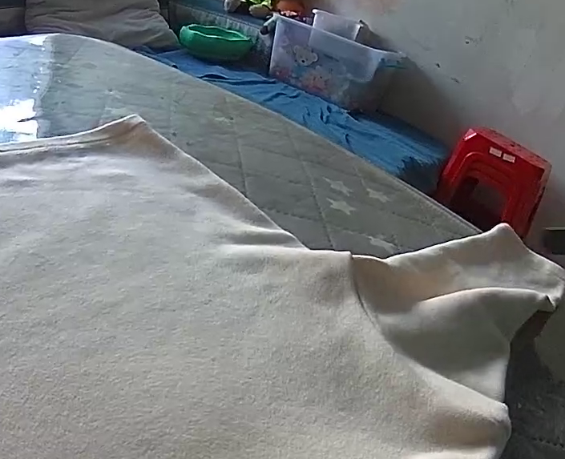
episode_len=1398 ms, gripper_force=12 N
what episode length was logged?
1398 ms
What's the z-distance of point (378,156) from the camera, in cm?
171.9 centimeters
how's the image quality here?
It's a bit soft and grainy, with a bright glare at the left edge.
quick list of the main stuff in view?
cream garment, quilted mattress, blue cloth, clear plastic bin, green basin, red stool, pillow
Pick the farther one: point (30,219) or the point at (341,188).
the point at (341,188)
I'm trying to figure out if point (400,458) or point (37,110) is closer to the camera. Which?
point (400,458)
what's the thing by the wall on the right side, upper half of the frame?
It's a red plastic stool.
Which is farther out, point (65,298) or point (392,130)?
point (392,130)
